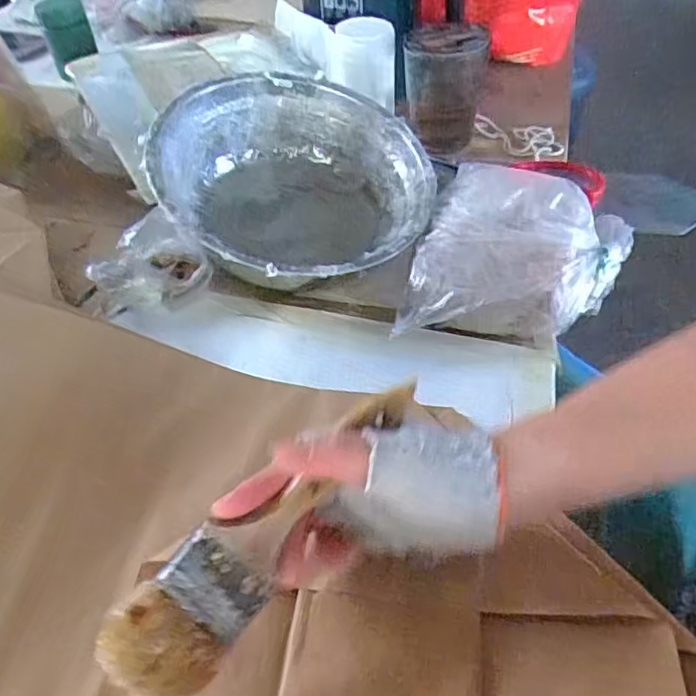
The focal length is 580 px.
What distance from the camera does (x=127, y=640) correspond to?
0.821ft

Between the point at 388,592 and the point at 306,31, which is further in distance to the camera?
the point at 306,31

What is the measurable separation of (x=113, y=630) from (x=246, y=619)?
57 mm

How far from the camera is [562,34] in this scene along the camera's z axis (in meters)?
0.770

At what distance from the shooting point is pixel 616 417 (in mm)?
294

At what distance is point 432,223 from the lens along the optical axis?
463 millimetres

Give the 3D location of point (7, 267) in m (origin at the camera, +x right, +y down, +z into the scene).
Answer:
(-0.237, -0.056, 0.402)

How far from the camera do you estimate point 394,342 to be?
0.456m

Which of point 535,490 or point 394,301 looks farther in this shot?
point 394,301

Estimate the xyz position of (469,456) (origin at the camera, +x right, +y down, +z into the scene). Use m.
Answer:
(0.059, 0.053, 0.281)

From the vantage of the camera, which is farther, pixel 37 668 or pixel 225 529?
pixel 37 668

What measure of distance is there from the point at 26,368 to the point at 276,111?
0.322 meters

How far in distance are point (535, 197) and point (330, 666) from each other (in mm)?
358

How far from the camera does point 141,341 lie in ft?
1.343

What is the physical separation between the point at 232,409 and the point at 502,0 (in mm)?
597

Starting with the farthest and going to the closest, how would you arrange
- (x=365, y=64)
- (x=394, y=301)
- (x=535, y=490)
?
(x=365, y=64) → (x=394, y=301) → (x=535, y=490)

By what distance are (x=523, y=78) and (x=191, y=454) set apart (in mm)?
673

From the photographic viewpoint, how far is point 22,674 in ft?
0.969

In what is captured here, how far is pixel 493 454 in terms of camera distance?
11.36 inches

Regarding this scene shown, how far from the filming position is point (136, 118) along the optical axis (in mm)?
587

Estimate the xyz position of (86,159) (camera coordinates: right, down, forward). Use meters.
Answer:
(-0.266, -0.192, 0.588)

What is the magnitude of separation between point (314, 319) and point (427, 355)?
0.101m

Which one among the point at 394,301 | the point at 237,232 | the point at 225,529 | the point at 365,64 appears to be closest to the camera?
the point at 225,529
